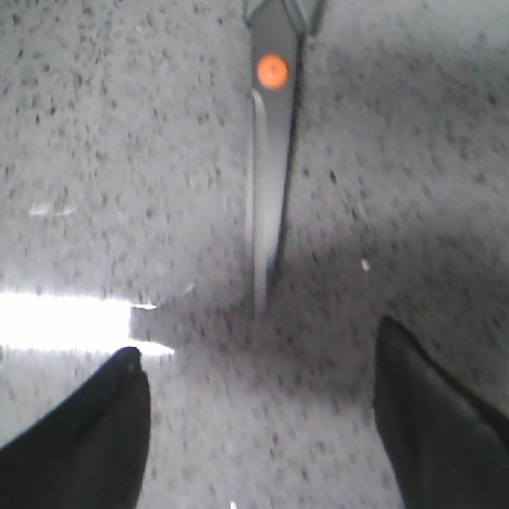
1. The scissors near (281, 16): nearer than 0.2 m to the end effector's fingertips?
yep
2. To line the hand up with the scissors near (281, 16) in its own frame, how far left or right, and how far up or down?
0.005 m to the right; 0.076 m up
